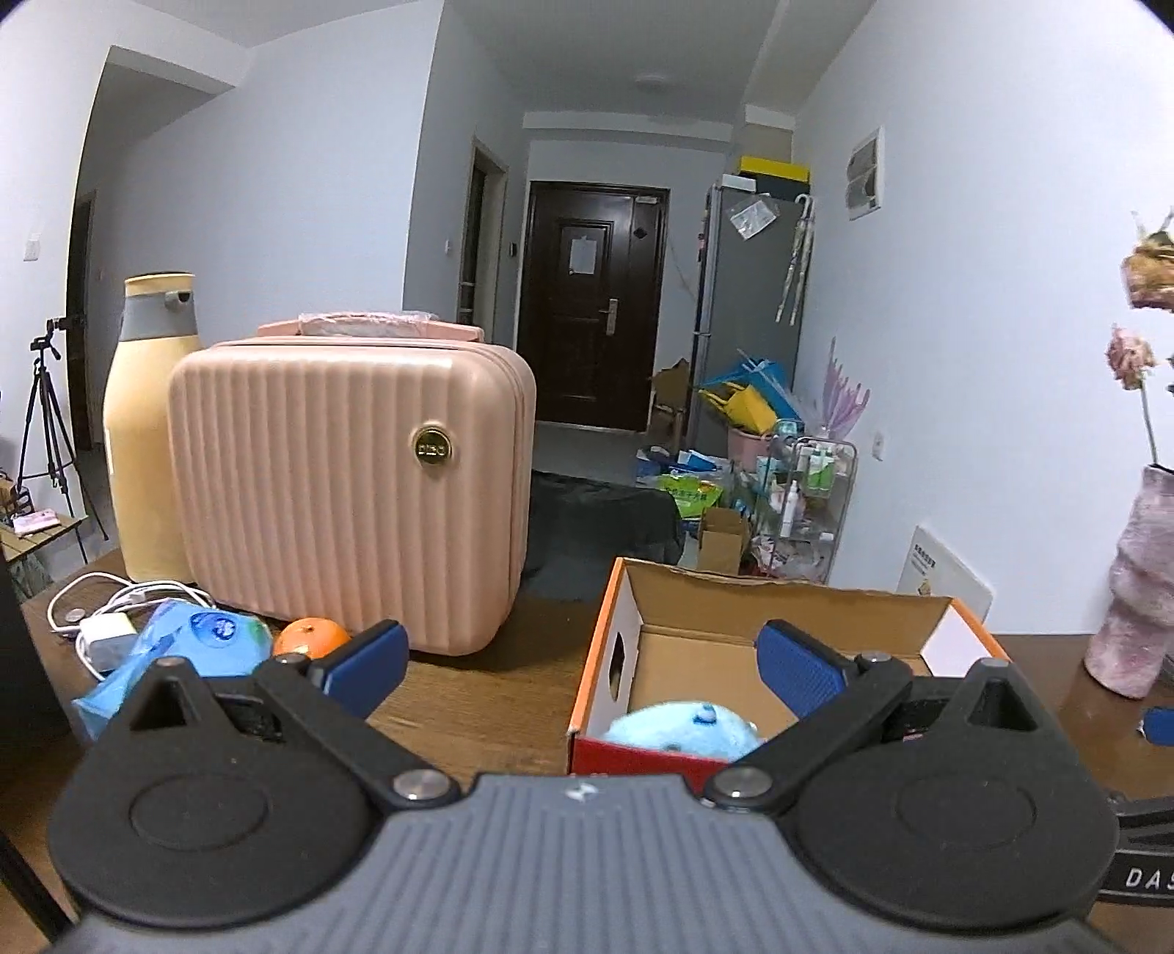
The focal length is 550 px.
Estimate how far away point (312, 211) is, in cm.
227.2
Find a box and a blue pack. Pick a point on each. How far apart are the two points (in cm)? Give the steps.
Box: at (723, 538), depth ≈ 203.7 cm
Blue pack: at (221, 643), depth ≈ 29.6 cm
Difference across the image ≈ 77.3 cm
Depth difference = 203.7 - 29.6 = 174.1 cm
Straight-line distance = sqrt(difference across the image^2 + depth difference^2) = sqrt(77.3^2 + 174.1^2) = 190.5 cm
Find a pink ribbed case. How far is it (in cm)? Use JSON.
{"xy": [312, 508], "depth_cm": 36.6}
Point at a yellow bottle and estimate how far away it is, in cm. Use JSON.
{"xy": [156, 336], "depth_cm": 38.2}
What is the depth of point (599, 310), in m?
4.439
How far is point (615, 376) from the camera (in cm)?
460.9
